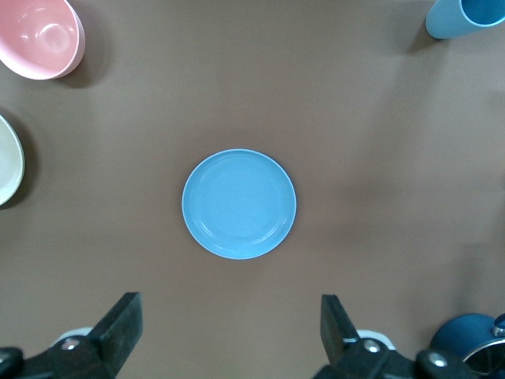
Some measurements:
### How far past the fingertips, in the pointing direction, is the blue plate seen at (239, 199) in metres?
0.386 m.

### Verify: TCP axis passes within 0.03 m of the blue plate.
Yes.

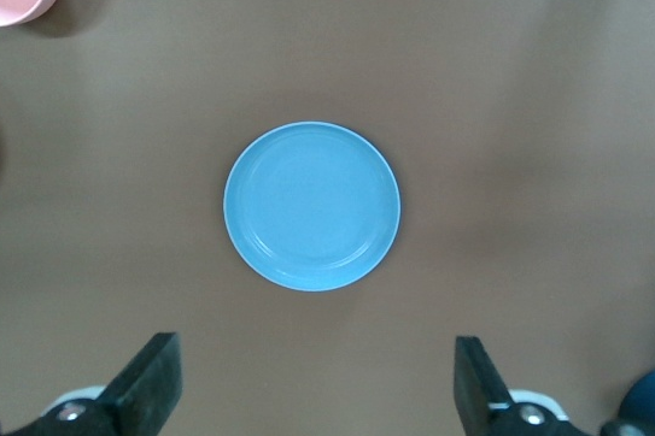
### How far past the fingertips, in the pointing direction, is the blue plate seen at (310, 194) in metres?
0.379 m.

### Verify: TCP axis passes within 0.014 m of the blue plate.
No.

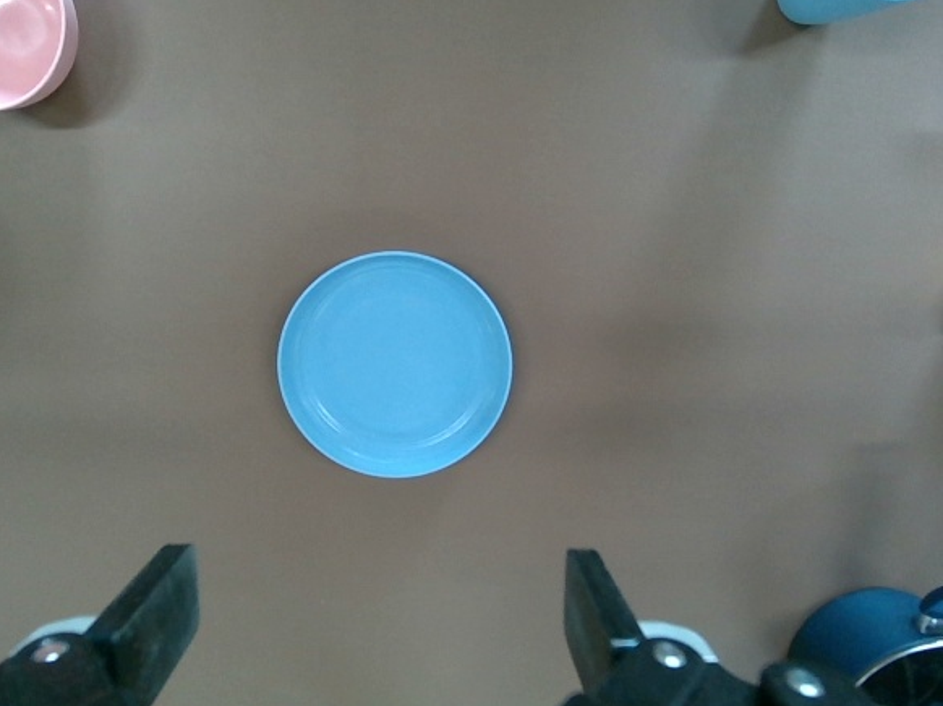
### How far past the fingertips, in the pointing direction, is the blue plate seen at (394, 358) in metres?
0.386 m.

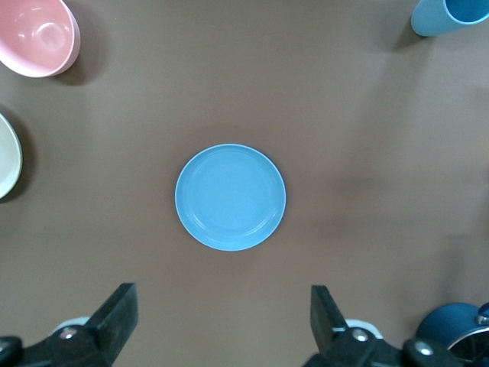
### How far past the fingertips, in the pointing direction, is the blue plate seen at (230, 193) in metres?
0.385 m.

